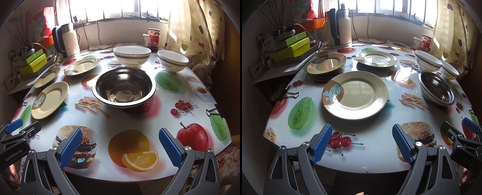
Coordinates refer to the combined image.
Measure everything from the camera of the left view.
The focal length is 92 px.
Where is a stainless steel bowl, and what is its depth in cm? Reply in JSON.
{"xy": [124, 88], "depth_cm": 22.1}
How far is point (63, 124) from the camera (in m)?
0.17
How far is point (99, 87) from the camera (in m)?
0.19
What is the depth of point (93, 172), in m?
0.10
